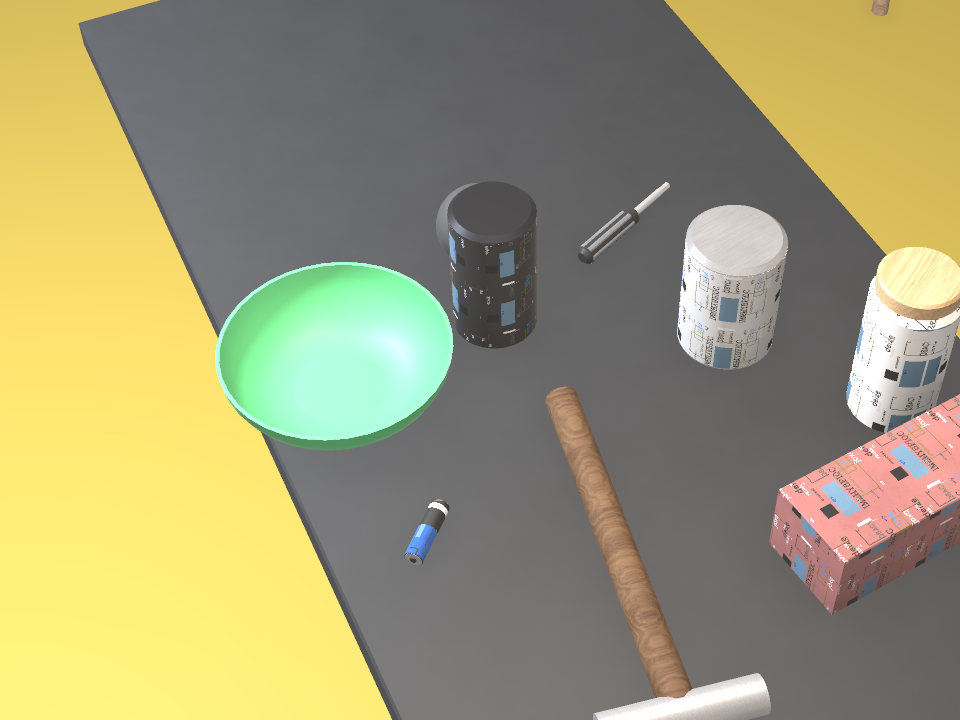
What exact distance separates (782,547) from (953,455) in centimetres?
13.1

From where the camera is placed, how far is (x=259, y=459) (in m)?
2.21

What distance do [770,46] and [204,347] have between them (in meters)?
1.12

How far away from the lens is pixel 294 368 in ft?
4.09

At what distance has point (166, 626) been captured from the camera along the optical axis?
2.04 meters

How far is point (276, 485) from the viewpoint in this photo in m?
2.18

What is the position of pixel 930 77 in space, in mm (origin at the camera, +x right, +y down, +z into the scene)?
(753, -472, 2703)

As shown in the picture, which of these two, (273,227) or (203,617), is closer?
(273,227)

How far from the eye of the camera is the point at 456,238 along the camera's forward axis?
3.880 ft

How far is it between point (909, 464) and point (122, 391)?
1444 mm

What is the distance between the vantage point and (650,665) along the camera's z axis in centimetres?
104.7

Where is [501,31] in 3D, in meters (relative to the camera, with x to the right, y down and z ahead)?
(0.020, -0.309, 1.522)

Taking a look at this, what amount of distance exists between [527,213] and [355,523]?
25.7cm

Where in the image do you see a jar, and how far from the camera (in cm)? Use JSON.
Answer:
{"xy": [905, 338], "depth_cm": 111.0}

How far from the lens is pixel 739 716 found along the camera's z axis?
1.03m

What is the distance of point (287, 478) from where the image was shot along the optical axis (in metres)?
1.18

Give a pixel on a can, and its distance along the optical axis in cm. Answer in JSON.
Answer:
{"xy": [731, 286], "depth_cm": 116.5}

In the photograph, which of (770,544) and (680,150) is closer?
(770,544)

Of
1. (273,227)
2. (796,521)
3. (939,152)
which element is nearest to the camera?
(796,521)
